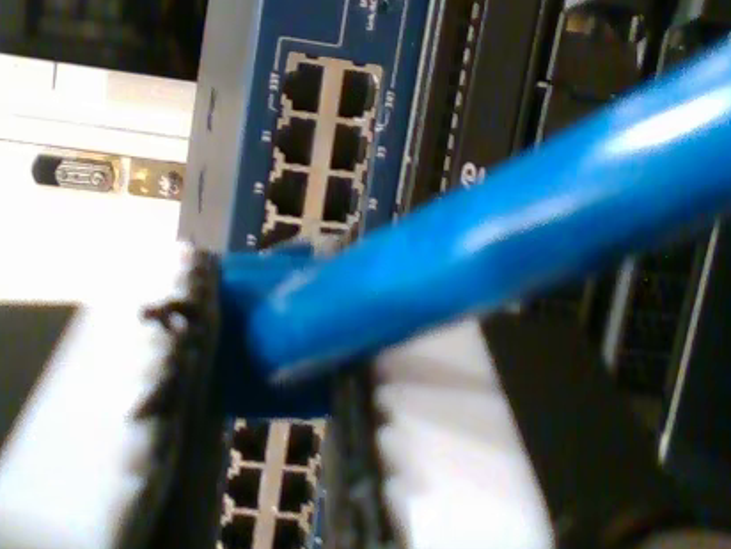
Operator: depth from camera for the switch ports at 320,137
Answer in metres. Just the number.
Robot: 0.287
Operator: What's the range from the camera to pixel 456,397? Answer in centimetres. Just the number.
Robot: 8.0
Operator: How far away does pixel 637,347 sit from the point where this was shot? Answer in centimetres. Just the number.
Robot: 30.4
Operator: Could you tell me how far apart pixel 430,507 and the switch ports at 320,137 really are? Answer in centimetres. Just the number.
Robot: 22.6
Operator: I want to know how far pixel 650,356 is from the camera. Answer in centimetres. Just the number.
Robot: 30.5
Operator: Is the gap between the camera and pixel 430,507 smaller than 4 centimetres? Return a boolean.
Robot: False
